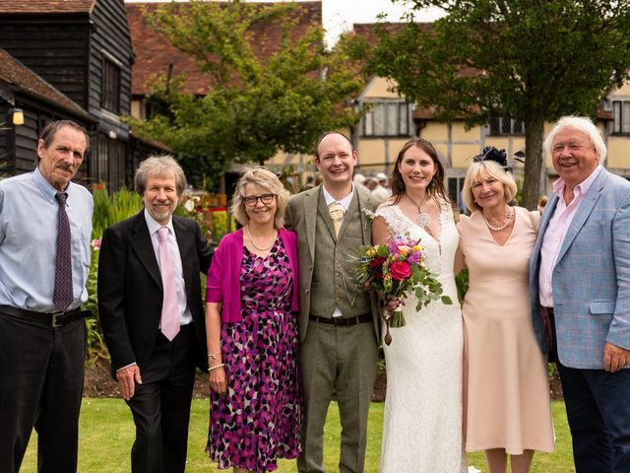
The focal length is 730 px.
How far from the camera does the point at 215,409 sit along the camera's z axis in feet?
15.0

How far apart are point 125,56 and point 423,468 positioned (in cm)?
2022

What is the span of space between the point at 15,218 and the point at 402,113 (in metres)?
23.5

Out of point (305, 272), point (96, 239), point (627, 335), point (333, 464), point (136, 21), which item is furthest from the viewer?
point (136, 21)

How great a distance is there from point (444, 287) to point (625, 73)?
11.7m

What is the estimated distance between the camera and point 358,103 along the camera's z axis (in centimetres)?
2680

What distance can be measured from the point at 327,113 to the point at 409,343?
1702 cm

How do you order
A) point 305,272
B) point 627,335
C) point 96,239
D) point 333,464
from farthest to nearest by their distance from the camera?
1. point 96,239
2. point 333,464
3. point 305,272
4. point 627,335

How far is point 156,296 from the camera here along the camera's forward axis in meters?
4.34

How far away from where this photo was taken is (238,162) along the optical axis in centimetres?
2245

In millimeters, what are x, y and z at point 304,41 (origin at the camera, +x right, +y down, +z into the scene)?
(-305, -5737, 21609)

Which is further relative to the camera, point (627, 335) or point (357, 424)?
point (357, 424)

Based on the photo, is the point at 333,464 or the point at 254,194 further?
the point at 333,464

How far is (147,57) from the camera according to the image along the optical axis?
29375 mm

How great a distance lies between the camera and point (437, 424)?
15.7ft

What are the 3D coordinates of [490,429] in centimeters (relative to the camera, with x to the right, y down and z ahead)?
(114, 125, 475)

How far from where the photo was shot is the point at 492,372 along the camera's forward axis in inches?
187

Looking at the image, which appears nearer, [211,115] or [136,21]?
[211,115]

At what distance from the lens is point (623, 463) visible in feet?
13.3

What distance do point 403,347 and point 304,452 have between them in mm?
934

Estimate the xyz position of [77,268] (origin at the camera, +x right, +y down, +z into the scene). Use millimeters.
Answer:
(-1375, 185, 4234)

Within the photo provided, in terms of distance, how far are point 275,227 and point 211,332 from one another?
79cm

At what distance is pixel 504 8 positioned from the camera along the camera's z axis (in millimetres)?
14117
